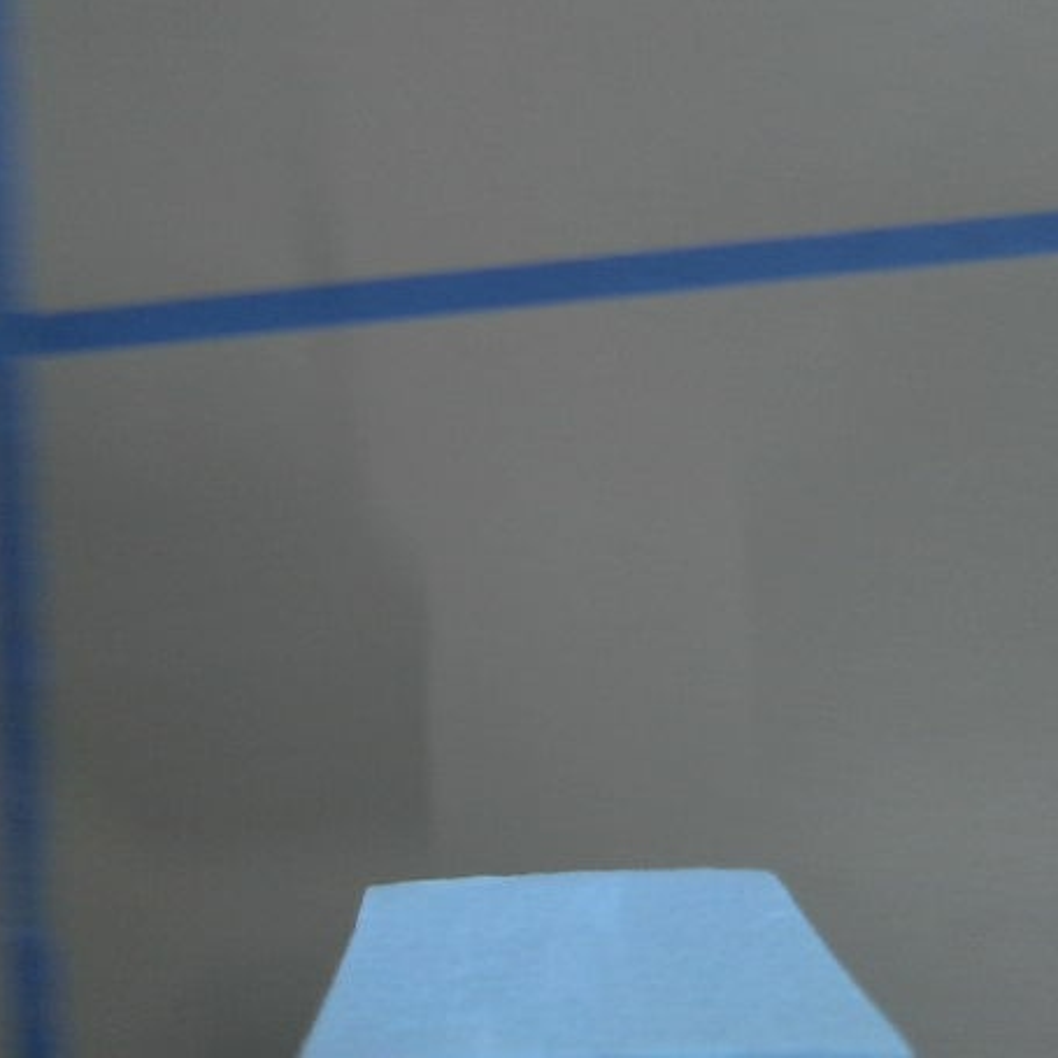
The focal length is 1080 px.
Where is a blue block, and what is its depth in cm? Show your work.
Location: (447, 982)
Opposite edges: (342, 963), (838, 963)
Span in pixels = 838 - 342 = 496 px
Real span ≈ 7.5 cm
Distance = focal length × real span / span in pixels = 1080 × 7.5 / 496 = 16.3 cm
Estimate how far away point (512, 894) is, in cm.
18.5
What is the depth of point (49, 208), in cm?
25.1
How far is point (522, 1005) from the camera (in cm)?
14.7
